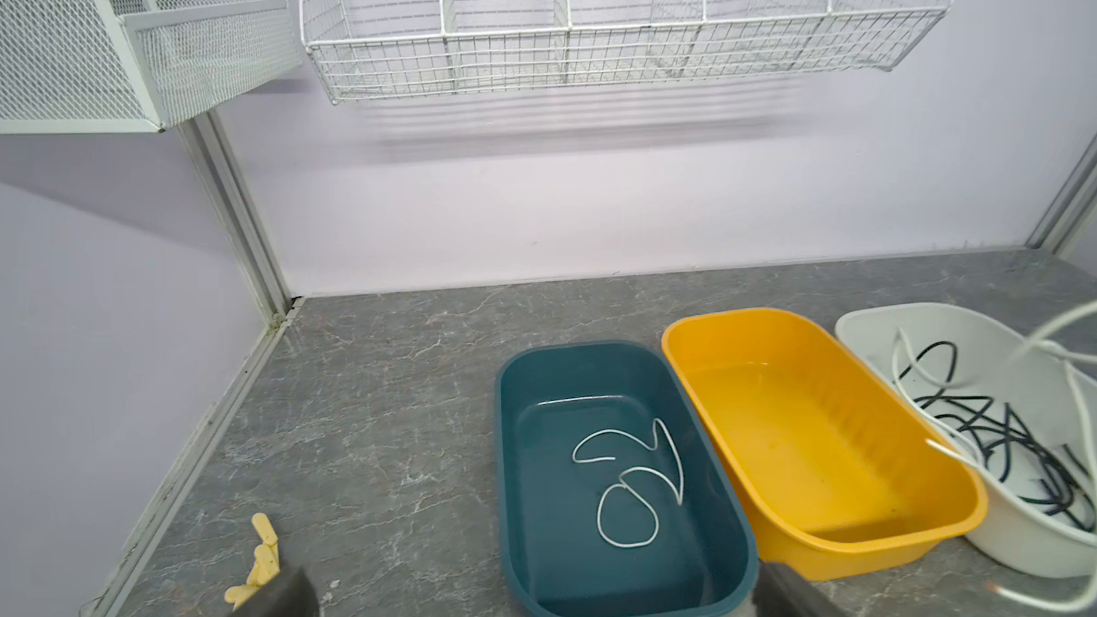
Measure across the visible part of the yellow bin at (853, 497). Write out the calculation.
Real size ≈ 24.1 cm
Edges: (772, 308), (892, 566)
Apparent size = √((892 - 772)² + (566 - 308)²) = 285 px
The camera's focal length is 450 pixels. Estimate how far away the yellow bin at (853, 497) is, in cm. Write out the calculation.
Distance = focal length × real size / apparent size = 450 × 24.1 / 285 = 38.1 cm
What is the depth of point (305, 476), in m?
0.43
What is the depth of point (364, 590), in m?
0.34
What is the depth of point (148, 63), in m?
0.28
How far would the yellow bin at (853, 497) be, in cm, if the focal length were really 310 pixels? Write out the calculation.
Distance = focal length × real size / apparent size = 310 × 24.1 / 285 = 26.2 cm
